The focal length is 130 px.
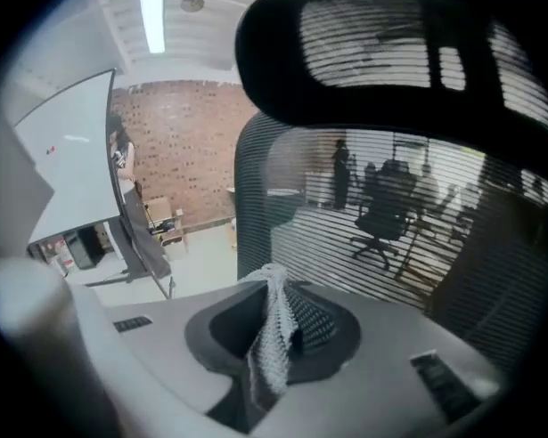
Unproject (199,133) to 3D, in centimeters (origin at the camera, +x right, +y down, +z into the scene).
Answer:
(-109.8, -123.5, 161.6)

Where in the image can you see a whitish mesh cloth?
[274,332]

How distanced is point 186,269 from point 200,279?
258mm

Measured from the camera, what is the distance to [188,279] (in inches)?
45.19

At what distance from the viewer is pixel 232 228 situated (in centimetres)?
168.3

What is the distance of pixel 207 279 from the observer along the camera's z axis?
3.878ft

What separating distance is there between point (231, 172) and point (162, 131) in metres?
1.201

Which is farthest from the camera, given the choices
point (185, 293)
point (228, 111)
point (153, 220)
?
point (228, 111)

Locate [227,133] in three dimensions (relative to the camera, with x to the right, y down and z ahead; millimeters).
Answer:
(-728, -1325, 1826)

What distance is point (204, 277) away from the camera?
119.9cm

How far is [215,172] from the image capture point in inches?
76.20

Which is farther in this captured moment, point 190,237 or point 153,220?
point 190,237

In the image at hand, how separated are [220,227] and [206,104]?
6.417ft

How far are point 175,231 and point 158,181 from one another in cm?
80.4

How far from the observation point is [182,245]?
142.1 centimetres

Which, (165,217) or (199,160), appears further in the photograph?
(199,160)

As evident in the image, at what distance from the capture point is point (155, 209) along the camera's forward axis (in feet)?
4.463

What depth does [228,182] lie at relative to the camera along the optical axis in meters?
2.100
